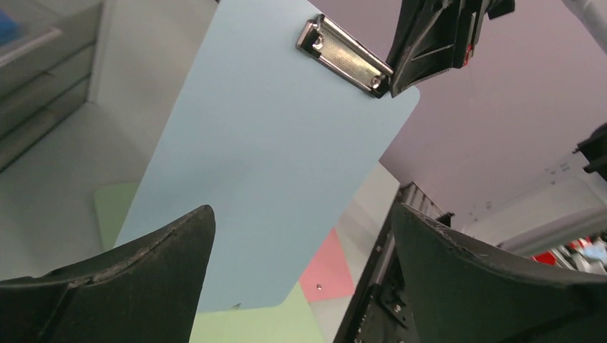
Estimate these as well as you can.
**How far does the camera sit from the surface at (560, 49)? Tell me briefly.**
The depth of the surface at (560, 49) is 58 centimetres.

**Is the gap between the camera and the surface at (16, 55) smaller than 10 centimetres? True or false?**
false

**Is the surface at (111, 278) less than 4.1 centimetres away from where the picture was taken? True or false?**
false

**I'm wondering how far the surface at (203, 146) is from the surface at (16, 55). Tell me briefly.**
Measured point to point, the surface at (16, 55) and the surface at (203, 146) are 16 centimetres apart.

